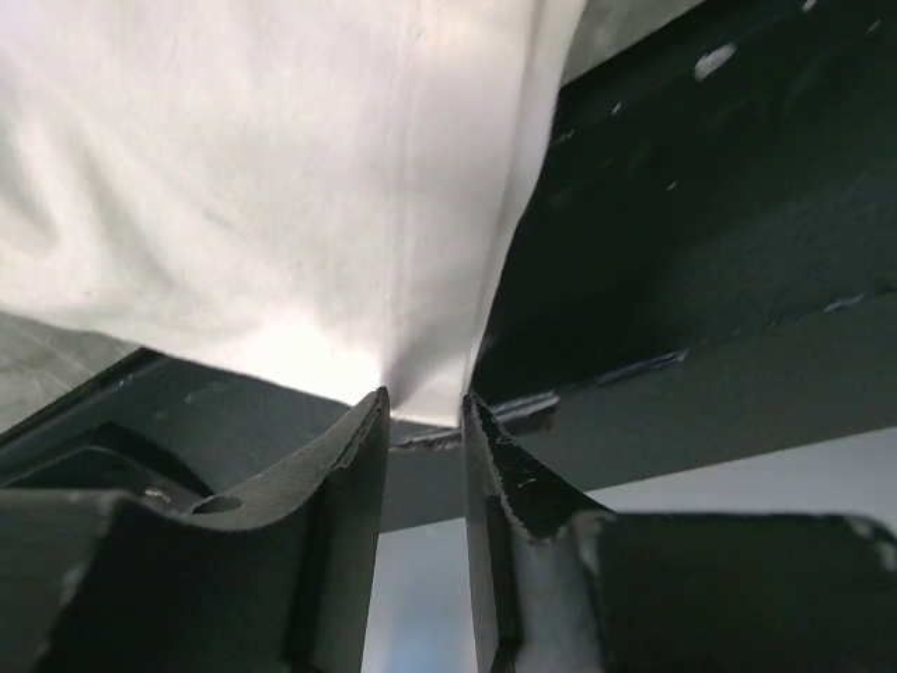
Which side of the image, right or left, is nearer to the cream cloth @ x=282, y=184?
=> Left.
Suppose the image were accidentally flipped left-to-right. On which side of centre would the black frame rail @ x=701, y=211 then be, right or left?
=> Left.
